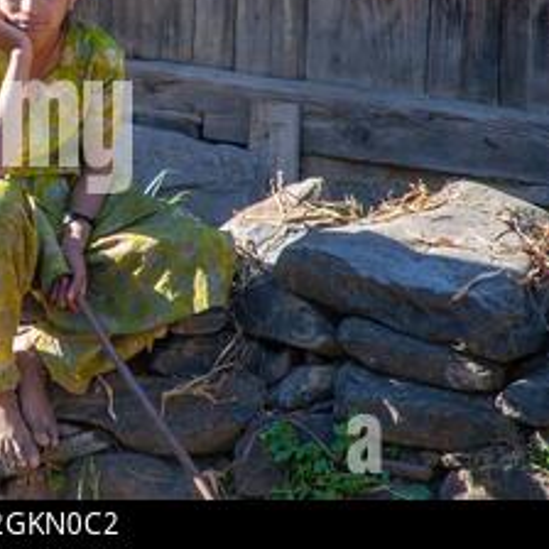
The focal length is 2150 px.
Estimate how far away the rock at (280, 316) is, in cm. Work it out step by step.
Opposite edges: (237, 292), (336, 353)
Real size ≈ 29.1 cm
Apparent size = sqrt((336 - 237)^2 + (353 - 292)^2) = 116 px
Distance from the camera = focal length * real size / apparent size = 2150 * 29.1 / 116 = 539.4 cm
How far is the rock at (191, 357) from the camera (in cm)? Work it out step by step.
Opposite edges: (150, 360), (225, 352)
Real size ≈ 18.8 cm
Apparent size = sqrt((225 - 150)^2 + (360 - 352)^2) = 75 px
Distance from the camera = focal length * real size / apparent size = 2150 * 18.8 / 75 = 538.9 cm
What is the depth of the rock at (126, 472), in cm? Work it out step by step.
Opposite edges: (68, 477), (189, 477)
Real size ≈ 29.7 cm
Apparent size = 189 - 68 = 121 px
Distance from the camera = focal length * real size / apparent size = 2150 * 29.7 / 121 = 527.7 cm
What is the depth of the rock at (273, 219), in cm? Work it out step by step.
Opposite edges: (238, 252), (321, 177)
Real size ≈ 29.9 cm
Apparent size = sqrt((321 - 238)^2 + (252 - 177)^2) = 112 px
Distance from the camera = focal length * real size / apparent size = 2150 * 29.9 / 112 = 574.0 cm
